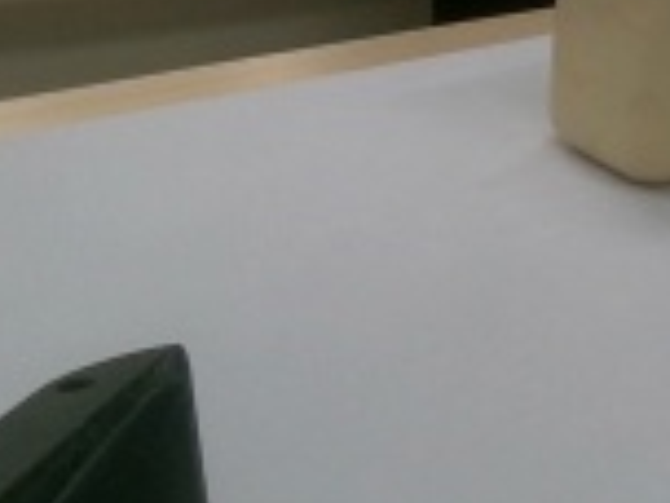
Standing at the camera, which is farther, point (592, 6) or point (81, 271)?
point (592, 6)

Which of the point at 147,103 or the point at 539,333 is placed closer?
the point at 539,333

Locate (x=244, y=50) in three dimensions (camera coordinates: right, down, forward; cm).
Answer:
(-14.6, -35.1, 179.6)

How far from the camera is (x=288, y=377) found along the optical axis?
0.974 feet

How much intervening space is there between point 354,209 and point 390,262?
0.046 m

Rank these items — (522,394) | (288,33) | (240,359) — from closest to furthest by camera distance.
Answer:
1. (522,394)
2. (240,359)
3. (288,33)

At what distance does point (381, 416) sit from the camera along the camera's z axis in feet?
0.911

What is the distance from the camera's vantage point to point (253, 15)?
1.779 metres

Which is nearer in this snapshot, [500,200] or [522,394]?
[522,394]

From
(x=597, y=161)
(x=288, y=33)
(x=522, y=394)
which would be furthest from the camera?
(x=288, y=33)

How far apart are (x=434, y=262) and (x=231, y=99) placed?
189 millimetres

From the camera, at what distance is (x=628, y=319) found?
1.042ft

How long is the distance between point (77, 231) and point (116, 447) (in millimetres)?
311

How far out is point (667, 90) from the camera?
38.4 centimetres

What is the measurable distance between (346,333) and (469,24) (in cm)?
43.6

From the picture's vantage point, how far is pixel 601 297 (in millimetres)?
332

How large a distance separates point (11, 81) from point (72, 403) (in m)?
1.592

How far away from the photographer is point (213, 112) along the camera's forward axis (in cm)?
48.9

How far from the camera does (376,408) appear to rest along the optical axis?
0.925 ft

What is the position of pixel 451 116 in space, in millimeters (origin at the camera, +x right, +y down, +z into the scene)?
(60, -67, 486)

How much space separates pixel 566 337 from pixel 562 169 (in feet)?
0.452

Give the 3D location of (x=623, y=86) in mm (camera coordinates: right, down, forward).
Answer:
(121, -71, 395)

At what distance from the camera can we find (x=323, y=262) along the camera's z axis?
0.358 m
